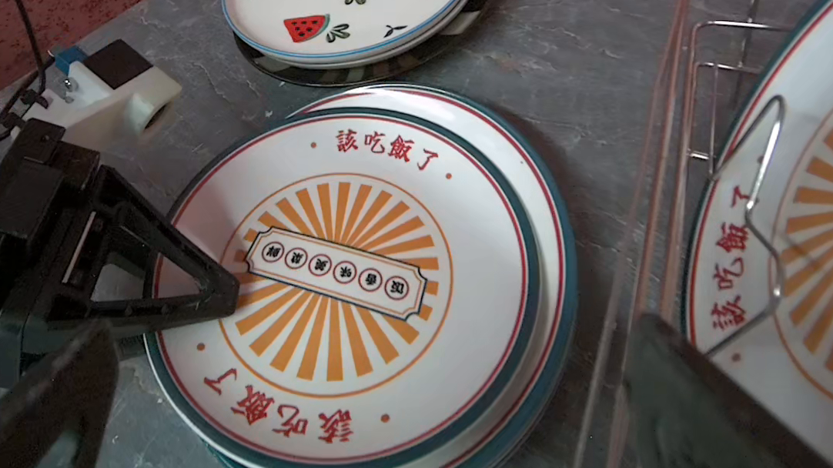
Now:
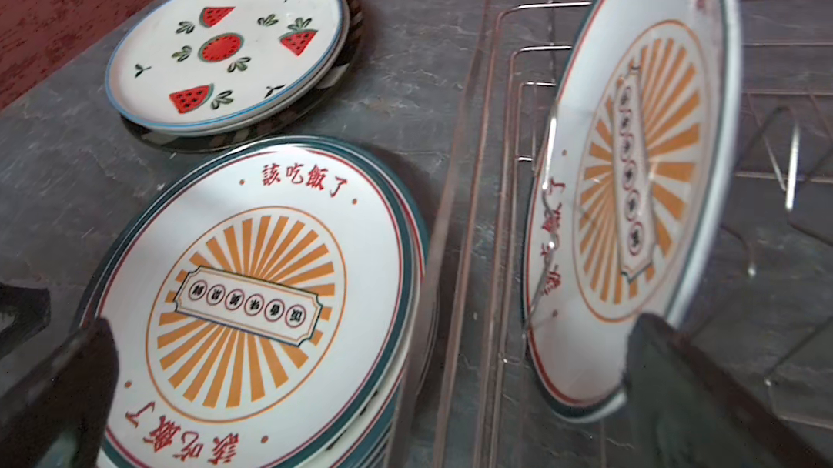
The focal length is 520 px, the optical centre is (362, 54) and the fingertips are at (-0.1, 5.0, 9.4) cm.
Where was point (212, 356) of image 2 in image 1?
[300, 324]
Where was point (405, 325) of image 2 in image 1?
[536, 323]
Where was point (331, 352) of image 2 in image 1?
[445, 331]
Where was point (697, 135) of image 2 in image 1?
out of view
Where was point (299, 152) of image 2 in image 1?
[386, 120]
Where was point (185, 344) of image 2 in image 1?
[265, 308]
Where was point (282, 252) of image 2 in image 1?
[371, 221]
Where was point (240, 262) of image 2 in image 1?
[321, 227]
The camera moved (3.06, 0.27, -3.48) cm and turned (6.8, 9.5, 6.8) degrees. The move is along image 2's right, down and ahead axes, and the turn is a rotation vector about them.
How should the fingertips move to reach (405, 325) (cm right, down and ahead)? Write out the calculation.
Match in image 1: (536, 323)
Lens distortion: small
With the camera's turn undone = (536, 323) rotated by (-6.8, -9.5, -6.8) degrees = (487, 373)
Disparity in x = 487 - 405 = 82 px
Pixels from centre = 487 - 362 = 125 px
Depth = (focal length * move right - pixels from centre * move ahead) / disparity = (520 * 3.06 - 125 * (-3.48)) / 82 = (1591.2 - (-435)) / 82 = 2026.2 / 82 = 24.7 cm
Right of the camera ~ 2.0 cm
Down from the camera ~ 12.0 cm
From the fingertips = (right, down, depth) - fingertips = (2.0, 12.0, 24.7) - (-0.1, 5.0, 9.4) = (2.1, 7.0, 15.3) cm
Between the fingers? no
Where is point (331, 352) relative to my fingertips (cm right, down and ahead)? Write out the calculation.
Match in image 1: (445, 331)
Lens distortion: small
With the camera's turn undone = (445, 331) rotated by (-6.8, -9.5, -6.8) degrees = (399, 402)
Disparity in x = 399 - 331 = 68 px
Pixels from centre = 399 - 362 = 37 px
Depth = (focal length * move right - pixels from centre * move ahead) / disparity = (520 * 3.06 - 37 * (-3.48)) / 68 = (1591.2 - (-128.76)) / 68 = 1719.96 / 68 = 25.3 cm
Right of the camera ~ -1.5 cm
Down from the camera ~ 13.6 cm
From the fingertips = (right, down, depth) - fingertips = (-1.5, 13.6, 25.3) - (-0.1, 5.0, 9.4) = (-1.4, 8.6, 15.9) cm
Between the fingers? no
